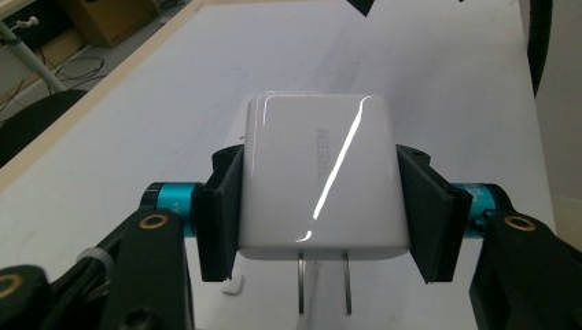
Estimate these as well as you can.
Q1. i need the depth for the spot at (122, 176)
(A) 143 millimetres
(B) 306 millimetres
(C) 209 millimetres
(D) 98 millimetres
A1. (B) 306 millimetres

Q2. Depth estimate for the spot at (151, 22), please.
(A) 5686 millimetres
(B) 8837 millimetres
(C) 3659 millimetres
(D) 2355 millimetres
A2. (D) 2355 millimetres

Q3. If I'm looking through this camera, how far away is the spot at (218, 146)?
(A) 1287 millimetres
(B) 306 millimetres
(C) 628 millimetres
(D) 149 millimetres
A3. (B) 306 millimetres

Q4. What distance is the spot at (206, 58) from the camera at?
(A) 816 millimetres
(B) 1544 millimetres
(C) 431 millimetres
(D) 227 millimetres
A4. (C) 431 millimetres

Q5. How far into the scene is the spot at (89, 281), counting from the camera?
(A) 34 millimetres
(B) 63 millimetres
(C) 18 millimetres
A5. (B) 63 millimetres

